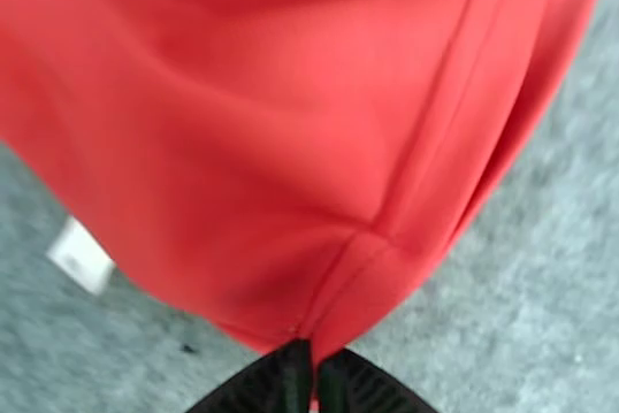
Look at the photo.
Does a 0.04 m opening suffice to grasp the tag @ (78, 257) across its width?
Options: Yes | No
Yes
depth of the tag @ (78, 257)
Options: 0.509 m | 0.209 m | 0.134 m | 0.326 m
0.134 m
